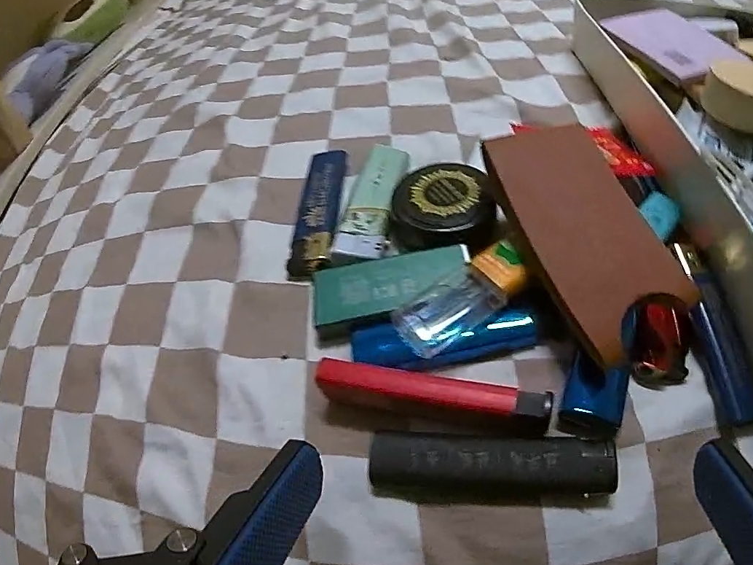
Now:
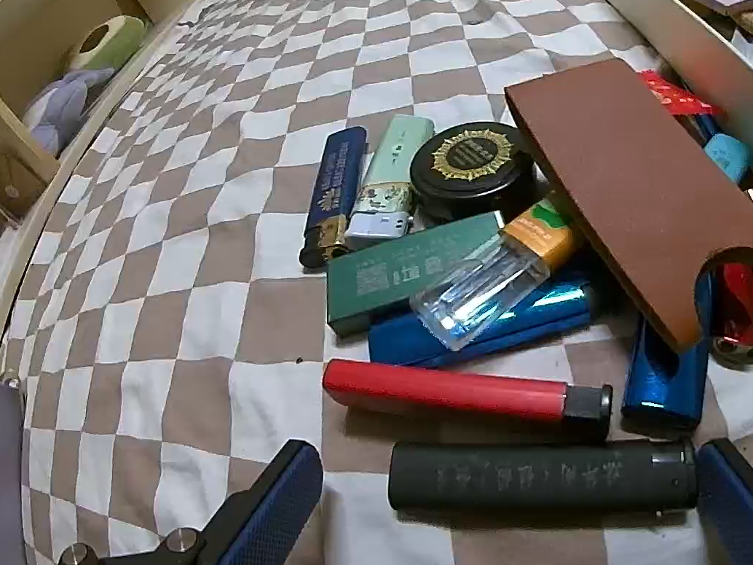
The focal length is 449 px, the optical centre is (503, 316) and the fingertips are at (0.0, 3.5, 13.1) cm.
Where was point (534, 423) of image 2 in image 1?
[491, 418]
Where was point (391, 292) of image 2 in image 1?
[372, 305]
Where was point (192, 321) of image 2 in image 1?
[177, 313]
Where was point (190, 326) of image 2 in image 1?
[174, 317]
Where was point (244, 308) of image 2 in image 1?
[230, 305]
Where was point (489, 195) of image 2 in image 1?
[458, 230]
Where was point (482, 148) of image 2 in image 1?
[454, 188]
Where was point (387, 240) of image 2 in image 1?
[368, 260]
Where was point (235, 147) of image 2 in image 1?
[219, 150]
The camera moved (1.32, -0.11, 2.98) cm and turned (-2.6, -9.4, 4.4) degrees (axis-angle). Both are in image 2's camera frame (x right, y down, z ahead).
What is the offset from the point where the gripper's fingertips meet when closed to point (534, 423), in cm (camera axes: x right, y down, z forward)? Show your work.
Same point in image 1: (491, 418)
Lens distortion: small
Without the rotation = (491, 418) rotated by (2.6, 9.4, -4.4) degrees = (572, 395)
Shift in x = 572 - 534 = 38 px
Pixels from centre = 572 - 503 = 69 px
Depth = (focal length * move right - pixels from centre * move ahead) / shift = (449 * 1.32 - 69 * 2.98) / 38 = (592.68 - 205.62) / 38 = 387.06 / 38 = 10.2 cm
Right of the camera = (x - centre x) * depth / focal length = (534 - 503) * 10.2 / 449 = 0.7 cm
Down from the camera = (y - centre y) * depth / focal length = (423 - 316) * 10.2 / 449 = 2.4 cm
From the fingertips = (right, down, depth) - fingertips = (0.7, 2.4, 10.2) - (0.0, 3.5, 13.1) = (0.7, -1.1, -2.9) cm
Between the fingers? maybe
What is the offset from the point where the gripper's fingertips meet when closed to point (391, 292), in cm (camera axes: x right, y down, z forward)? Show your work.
Same point in image 1: (372, 305)
Lens distortion: small
Without the rotation = (372, 305) rotated by (2.6, 9.4, -4.4) degrees = (448, 292)
Shift in x = 448 - 391 = 57 px
Pixels from centre = 448 - 503 = -55 px
Depth = (focal length * move right - pixels from centre * move ahead) / shift = (449 * 1.32 - (-55) * 2.98) / 57 = (592.68 - (-163.9)) / 57 = 756.58 / 57 = 13.3 cm
Right of the camera = (x - centre x) * depth / focal length = (391 - 503) * 13.3 / 449 = -3.3 cm
Down from the camera = (y - centre y) * depth / focal length = (292 - 316) * 13.3 / 449 = -0.7 cm
From the fingertips = (right, down, depth) - fingertips = (-3.3, -0.7, 13.3) - (0.0, 3.5, 13.1) = (-3.3, -4.2, 0.2) cm
Between the fingers? no
